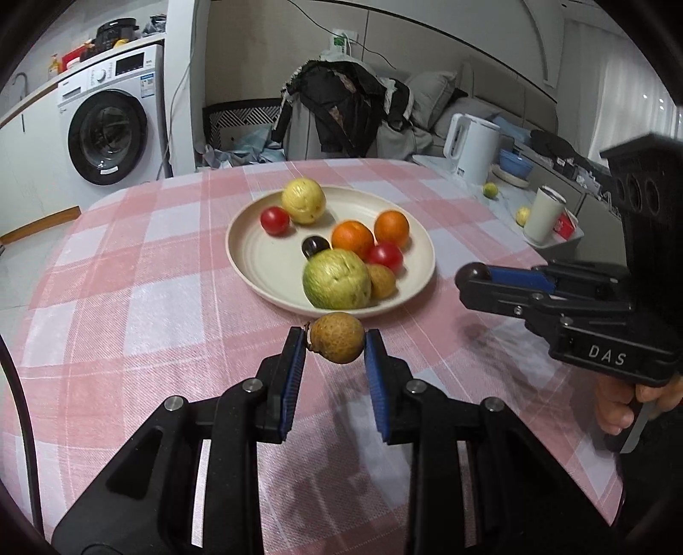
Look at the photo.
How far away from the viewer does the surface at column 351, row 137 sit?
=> 94.9 cm.
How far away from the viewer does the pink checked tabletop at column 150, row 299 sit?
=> 18.8 cm.
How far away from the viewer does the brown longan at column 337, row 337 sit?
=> 11.0 cm.
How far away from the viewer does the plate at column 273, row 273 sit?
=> 22.6 cm.
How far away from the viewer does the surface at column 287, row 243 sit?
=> 25.8 cm.
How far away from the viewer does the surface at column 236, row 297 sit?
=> 20.5 cm.
